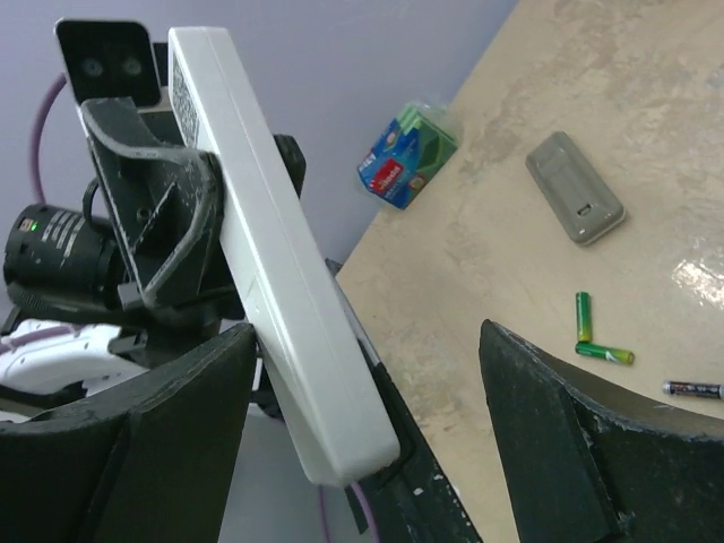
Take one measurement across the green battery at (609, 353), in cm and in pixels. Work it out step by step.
Real span ≈ 4.2 cm
Edges: (576, 346), (632, 359)
Apparent span = sqrt((632 - 576)^2 + (359 - 346)^2) = 57 px
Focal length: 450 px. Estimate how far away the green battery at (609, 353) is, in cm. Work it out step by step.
Distance = focal length * real span / apparent span = 450 * 4.2 / 57 = 33.2 cm
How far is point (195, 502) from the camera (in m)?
0.097
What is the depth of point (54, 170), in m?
0.587
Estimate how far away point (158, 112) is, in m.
0.223
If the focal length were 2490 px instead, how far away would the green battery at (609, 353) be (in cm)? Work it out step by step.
Distance = focal length * real span / apparent span = 2490 * 4.2 / 57 = 183.5 cm
